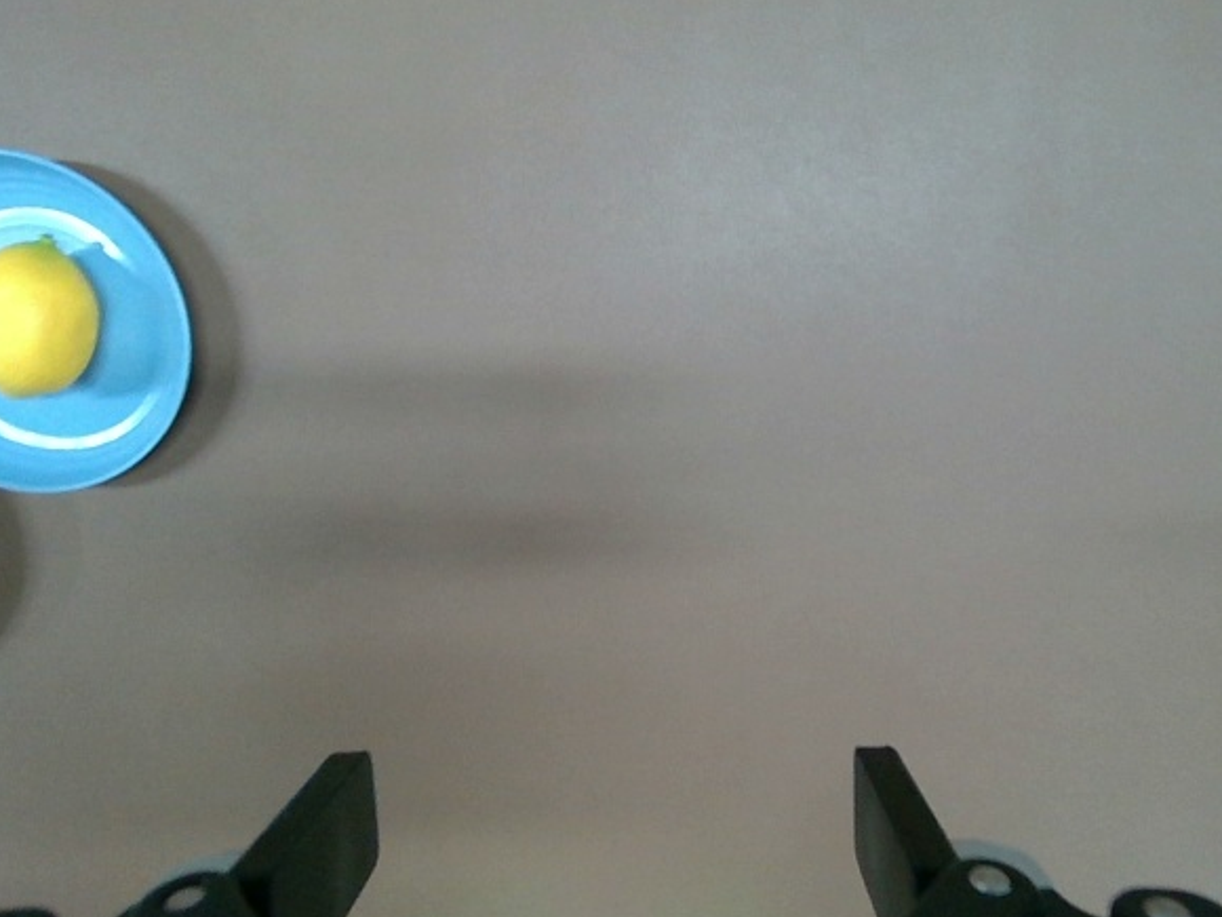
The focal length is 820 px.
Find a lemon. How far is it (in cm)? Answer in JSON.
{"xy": [45, 306], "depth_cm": 45.0}
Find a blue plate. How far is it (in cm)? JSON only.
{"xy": [68, 439], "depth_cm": 50.9}
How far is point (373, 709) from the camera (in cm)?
56.1
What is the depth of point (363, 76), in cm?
46.7
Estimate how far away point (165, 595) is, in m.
0.541
